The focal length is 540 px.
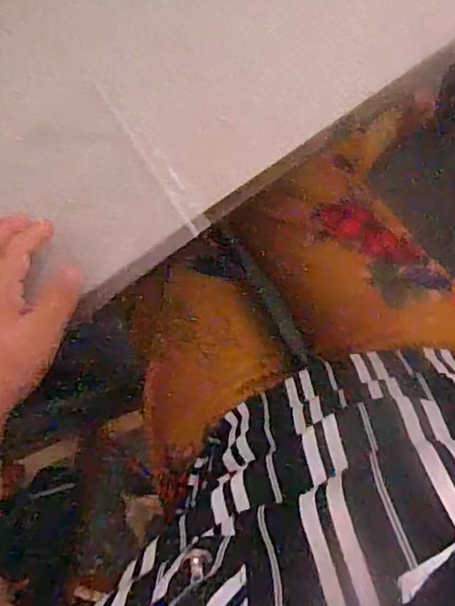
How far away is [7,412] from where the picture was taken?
0.348 meters

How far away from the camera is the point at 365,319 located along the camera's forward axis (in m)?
0.411

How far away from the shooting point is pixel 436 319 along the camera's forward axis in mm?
399

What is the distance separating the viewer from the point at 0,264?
13.81 inches

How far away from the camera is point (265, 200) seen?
1.373ft

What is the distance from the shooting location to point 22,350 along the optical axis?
34.9 centimetres

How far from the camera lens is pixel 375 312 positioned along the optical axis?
407 millimetres

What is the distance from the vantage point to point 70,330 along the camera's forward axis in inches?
14.59

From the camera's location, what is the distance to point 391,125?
55.2 centimetres
